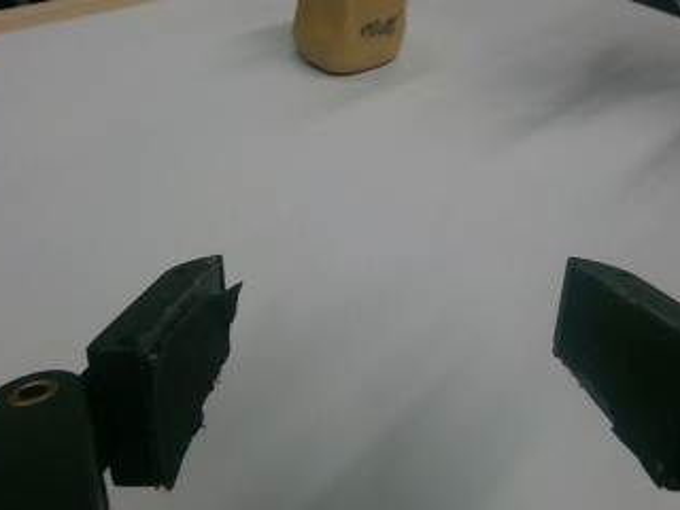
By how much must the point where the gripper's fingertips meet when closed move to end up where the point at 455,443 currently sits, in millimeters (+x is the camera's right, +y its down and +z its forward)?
(31, 64, 60)

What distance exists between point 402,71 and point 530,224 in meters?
0.168

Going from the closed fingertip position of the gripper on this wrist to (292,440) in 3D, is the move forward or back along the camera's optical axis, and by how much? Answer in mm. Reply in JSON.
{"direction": "forward", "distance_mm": 56}

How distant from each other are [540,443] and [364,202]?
143mm

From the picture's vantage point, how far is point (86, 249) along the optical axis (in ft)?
0.717

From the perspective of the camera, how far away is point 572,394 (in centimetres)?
19.0

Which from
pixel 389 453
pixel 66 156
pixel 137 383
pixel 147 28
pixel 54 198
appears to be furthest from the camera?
pixel 147 28

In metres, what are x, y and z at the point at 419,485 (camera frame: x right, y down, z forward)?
(0.028, 0.082, 0.163)

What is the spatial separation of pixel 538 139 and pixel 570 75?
4.27 inches

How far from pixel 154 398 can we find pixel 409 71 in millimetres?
338

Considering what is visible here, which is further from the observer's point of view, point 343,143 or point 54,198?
point 343,143

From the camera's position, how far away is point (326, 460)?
16.6 cm

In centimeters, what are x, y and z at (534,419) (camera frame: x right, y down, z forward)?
(7.8, 6.6, 18.2)

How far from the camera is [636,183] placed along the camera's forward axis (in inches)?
11.25

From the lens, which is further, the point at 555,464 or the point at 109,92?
the point at 109,92

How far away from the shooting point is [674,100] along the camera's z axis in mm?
358

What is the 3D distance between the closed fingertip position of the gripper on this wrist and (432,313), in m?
0.104

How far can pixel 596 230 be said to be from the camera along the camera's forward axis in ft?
0.837

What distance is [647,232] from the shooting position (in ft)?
0.847

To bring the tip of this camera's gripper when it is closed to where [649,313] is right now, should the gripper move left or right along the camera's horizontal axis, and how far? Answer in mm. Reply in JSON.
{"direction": "right", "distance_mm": 38}

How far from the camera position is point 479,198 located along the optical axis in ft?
0.867

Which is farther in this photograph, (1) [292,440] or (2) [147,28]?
(2) [147,28]

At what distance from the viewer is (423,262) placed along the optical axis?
23.0 centimetres

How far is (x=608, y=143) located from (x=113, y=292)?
0.319 metres

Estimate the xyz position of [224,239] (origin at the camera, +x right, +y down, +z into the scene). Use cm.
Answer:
(-5.7, -0.8, 23.0)

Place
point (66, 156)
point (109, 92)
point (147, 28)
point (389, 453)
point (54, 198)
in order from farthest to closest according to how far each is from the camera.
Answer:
point (147, 28)
point (109, 92)
point (66, 156)
point (54, 198)
point (389, 453)

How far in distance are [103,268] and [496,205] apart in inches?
8.13
